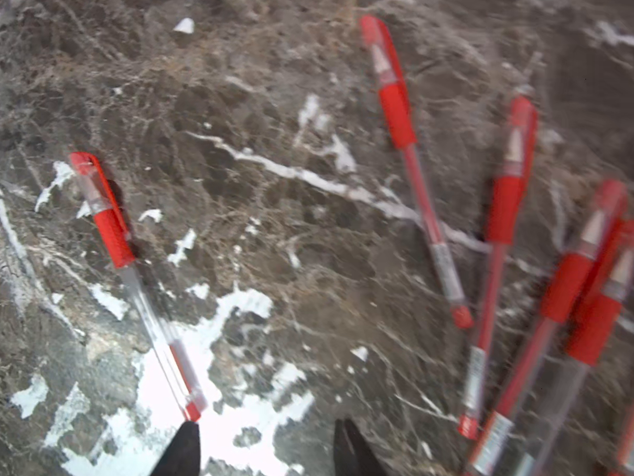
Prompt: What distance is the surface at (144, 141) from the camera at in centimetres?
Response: roughly 18.3 centimetres

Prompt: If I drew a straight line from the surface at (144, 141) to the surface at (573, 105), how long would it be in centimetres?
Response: roughly 22.0 centimetres

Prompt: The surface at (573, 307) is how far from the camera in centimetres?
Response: roughly 18.5 centimetres

